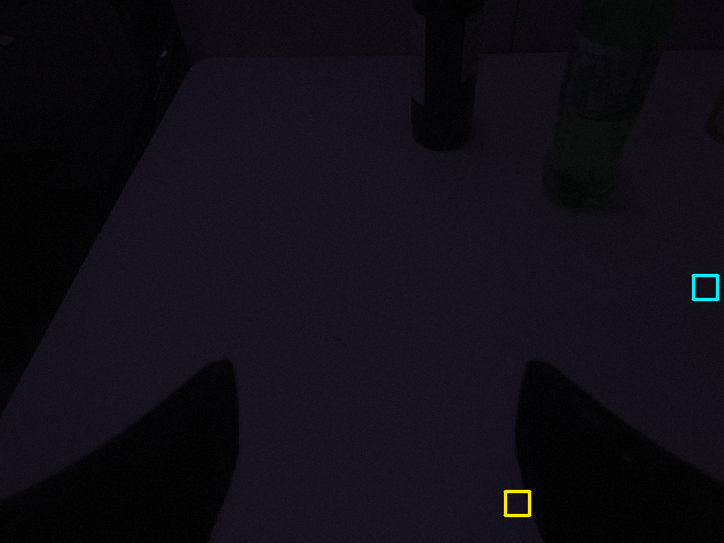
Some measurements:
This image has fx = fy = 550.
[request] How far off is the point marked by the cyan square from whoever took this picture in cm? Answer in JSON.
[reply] {"answer_cm": 41.1}
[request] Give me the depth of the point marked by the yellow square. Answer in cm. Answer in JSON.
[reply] {"answer_cm": 31.1}
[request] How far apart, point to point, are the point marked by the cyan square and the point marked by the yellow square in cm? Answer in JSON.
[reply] {"answer_cm": 22.4}
